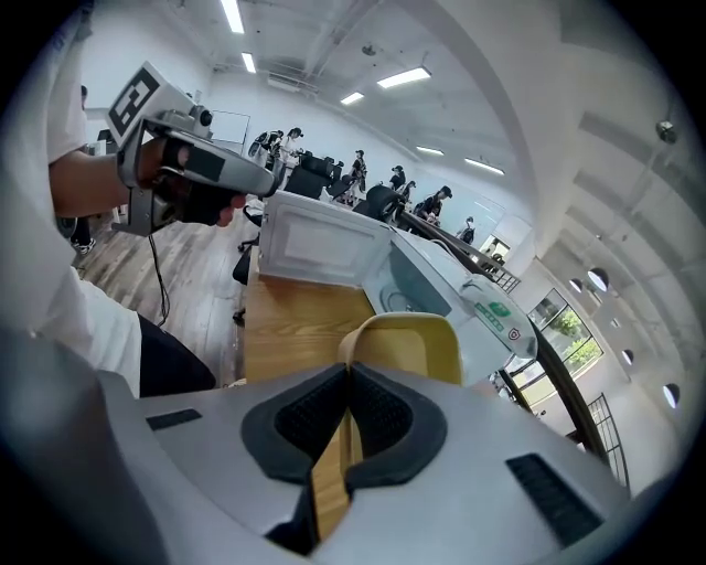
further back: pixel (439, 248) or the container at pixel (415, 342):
pixel (439, 248)
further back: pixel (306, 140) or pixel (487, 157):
pixel (306, 140)
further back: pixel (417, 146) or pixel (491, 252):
pixel (417, 146)
